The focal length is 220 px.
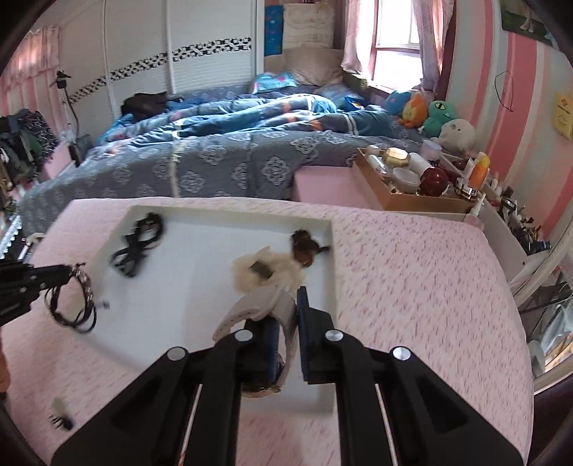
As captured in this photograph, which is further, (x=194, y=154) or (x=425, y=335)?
(x=194, y=154)

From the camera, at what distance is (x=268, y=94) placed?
5.596ft

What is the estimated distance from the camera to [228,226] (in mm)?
314

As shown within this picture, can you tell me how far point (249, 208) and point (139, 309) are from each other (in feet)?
0.737

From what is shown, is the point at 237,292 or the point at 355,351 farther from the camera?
the point at 237,292

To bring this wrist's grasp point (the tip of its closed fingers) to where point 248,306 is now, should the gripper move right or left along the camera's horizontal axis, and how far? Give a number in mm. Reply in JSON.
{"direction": "left", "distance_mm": 19}

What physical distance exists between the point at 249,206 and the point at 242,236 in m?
0.068

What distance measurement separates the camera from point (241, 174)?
2.090 ft

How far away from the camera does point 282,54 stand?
1.828 metres

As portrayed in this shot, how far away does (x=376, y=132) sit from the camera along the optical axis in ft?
2.559

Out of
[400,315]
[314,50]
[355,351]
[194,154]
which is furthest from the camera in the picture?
[314,50]

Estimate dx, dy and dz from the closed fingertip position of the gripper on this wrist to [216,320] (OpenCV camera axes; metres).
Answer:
(-0.078, 0.056, 0.089)

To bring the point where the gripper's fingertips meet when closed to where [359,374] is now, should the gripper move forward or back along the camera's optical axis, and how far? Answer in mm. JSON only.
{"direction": "back", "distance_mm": 76}

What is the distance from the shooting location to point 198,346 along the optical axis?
196mm

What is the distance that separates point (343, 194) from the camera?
21.19 inches

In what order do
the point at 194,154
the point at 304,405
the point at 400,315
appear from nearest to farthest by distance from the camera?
the point at 304,405, the point at 400,315, the point at 194,154

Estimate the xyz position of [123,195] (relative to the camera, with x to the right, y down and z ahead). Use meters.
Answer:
(-0.581, -0.142, 0.616)

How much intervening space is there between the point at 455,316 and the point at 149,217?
47.3cm

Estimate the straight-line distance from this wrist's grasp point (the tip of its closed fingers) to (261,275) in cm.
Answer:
11.5

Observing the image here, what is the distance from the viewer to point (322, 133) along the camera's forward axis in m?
0.655

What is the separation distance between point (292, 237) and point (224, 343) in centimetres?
22.0

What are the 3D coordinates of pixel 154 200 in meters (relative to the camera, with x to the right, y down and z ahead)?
(-0.260, -0.070, 0.373)

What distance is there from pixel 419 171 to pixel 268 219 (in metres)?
0.407

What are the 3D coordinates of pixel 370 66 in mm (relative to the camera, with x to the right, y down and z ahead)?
(794, -1612, 1521)

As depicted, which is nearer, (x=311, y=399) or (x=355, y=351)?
(x=355, y=351)

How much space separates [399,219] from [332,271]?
0.604 ft

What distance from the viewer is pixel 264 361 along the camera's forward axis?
6.6 centimetres
